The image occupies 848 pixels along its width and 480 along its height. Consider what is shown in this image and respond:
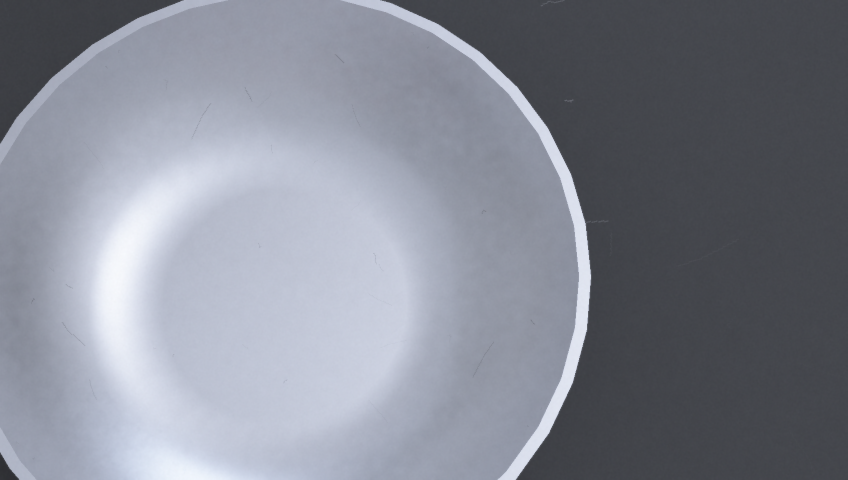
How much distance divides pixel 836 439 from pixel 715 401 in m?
0.03

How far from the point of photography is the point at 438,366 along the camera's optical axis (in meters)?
0.41

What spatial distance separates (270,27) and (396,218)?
2.50 inches

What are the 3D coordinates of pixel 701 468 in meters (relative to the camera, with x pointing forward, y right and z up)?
(0.403, 0.075, -0.061)

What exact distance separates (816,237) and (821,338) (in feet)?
0.10

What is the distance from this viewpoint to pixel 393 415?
0.40 metres

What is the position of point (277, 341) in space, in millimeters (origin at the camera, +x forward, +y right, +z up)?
(410, -40, -28)

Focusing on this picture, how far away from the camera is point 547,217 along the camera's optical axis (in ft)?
1.30

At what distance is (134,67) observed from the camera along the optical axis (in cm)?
41.0

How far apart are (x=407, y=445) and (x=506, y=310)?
0.04 metres

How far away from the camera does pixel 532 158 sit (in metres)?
0.40

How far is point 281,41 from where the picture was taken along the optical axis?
416 mm

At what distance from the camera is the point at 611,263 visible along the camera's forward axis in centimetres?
42.1

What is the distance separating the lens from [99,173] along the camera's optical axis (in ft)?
1.36

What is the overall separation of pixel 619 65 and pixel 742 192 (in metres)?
0.05

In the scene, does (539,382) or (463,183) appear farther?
(463,183)

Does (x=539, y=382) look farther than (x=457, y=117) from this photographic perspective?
No

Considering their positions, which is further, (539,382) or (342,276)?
(342,276)

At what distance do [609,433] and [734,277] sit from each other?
57mm

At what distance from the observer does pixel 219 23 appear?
1.349ft

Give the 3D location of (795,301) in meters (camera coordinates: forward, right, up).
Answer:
(0.417, 0.103, -0.017)
